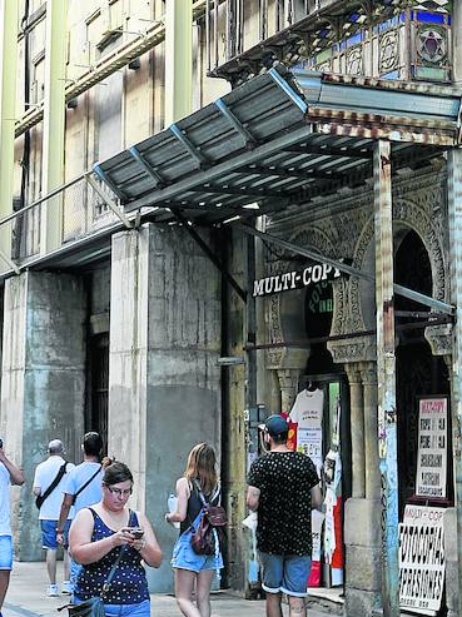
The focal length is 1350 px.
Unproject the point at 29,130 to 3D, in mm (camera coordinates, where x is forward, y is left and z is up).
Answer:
(23372, 3520, 3102)

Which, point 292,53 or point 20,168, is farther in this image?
point 20,168

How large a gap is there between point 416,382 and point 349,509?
1.43 meters

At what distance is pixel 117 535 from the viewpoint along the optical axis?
741cm

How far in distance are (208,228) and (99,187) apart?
2.52 m

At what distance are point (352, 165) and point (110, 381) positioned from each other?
17.4 ft

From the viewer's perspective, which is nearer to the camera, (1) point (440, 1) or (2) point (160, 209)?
(1) point (440, 1)

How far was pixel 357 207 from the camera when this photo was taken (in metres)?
13.7

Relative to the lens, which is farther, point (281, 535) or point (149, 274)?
point (149, 274)

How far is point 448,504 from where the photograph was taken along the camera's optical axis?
41.3 ft

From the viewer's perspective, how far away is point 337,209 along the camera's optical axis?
14050 millimetres

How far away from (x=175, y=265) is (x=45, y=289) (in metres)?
5.21

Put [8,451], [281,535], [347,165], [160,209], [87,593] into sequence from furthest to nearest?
[8,451]
[160,209]
[347,165]
[281,535]
[87,593]

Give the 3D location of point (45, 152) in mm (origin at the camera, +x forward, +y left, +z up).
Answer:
(21317, 2947, 2487)

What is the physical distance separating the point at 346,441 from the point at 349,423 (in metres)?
0.19

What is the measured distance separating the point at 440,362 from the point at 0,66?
13.1m

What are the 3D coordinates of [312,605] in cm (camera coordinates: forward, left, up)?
(1427, -84, -307)

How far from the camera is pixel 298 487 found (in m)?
10.6

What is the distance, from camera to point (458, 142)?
37.3ft

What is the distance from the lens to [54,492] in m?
15.8

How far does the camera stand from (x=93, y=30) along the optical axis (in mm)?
21134

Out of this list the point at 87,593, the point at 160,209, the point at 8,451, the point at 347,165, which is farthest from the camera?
the point at 8,451

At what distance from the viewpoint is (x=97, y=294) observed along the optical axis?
69.2 ft
